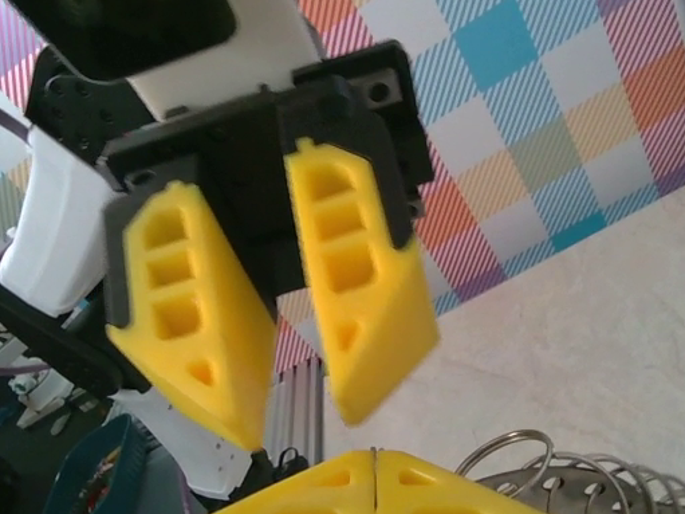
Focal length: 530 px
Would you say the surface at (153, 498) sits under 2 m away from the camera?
Yep
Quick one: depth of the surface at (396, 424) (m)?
Estimated at 0.691 m.
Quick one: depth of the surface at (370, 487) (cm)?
About 7.4 cm from the camera.
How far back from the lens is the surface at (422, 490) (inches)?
Depth: 2.9 in.
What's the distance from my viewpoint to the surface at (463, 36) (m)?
It's roughly 0.680 m from the lens.
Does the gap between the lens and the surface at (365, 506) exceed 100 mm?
Nope
